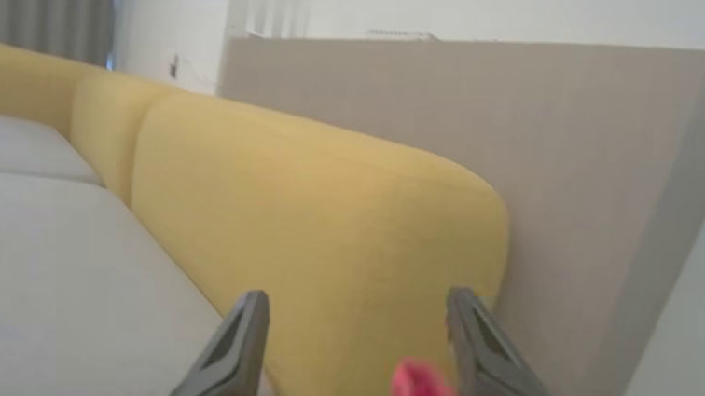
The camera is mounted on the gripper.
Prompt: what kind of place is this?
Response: indoors, beside a wall

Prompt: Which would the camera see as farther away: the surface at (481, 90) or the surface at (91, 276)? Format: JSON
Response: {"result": "surface at (481, 90)"}

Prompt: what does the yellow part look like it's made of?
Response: it looks like padded fabric upholstery.

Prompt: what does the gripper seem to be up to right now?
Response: it seems to be moving near the furniture with its jaws open, perhaps going for the blurry pink thing.

